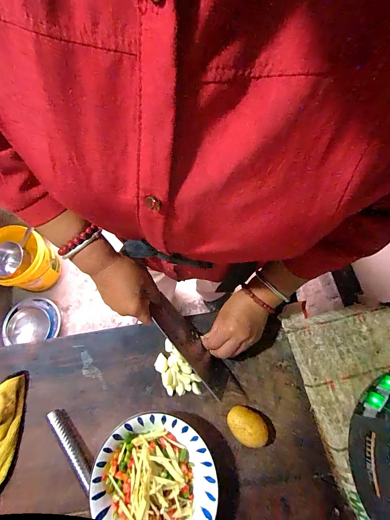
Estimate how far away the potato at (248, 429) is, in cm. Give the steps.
Opposite edges: (247, 407), (248, 447)
Real size ~ 6.5 cm
Size in pixels = sqrt((248 - 247)**2 + (447 - 407)**2) = 40 px
Focal length ~ 250 px
Depth = focal length * real size / size in pixels = 250 * 6.5 / 40 = 40.6 cm
